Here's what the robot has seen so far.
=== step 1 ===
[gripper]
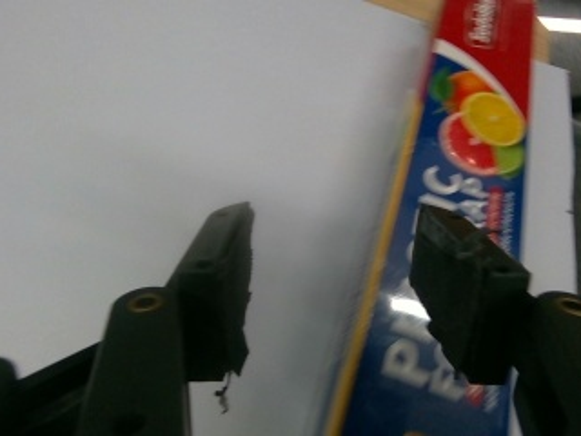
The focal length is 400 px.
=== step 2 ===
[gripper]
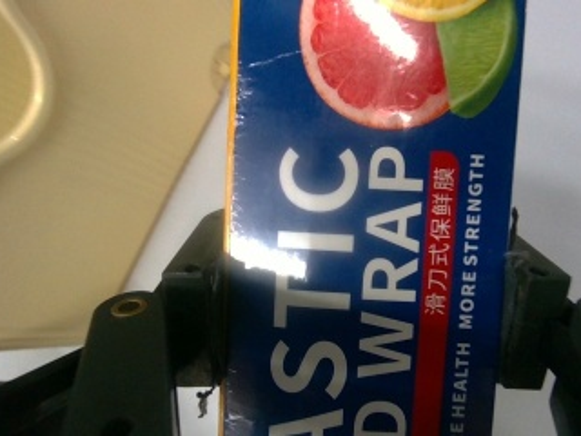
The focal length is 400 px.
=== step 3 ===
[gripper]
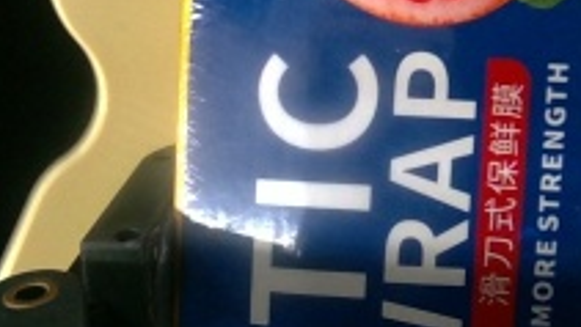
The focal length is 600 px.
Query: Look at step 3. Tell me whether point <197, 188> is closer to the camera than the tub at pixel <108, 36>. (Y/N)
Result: Y.
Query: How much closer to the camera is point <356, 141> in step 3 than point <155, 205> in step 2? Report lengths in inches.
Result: 11.2 inches.
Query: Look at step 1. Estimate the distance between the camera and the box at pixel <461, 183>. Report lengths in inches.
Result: Approx. 7.1 inches.
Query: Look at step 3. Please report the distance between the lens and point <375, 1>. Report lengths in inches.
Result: Approx. 2.9 inches.
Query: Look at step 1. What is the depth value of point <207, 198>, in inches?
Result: Approx. 8.0 inches.
